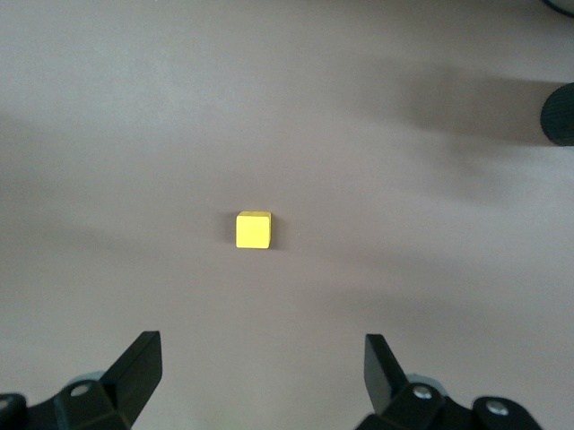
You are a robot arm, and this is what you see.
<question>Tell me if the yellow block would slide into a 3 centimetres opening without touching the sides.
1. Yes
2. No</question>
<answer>2. No</answer>
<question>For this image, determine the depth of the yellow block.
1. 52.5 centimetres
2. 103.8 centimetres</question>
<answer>1. 52.5 centimetres</answer>
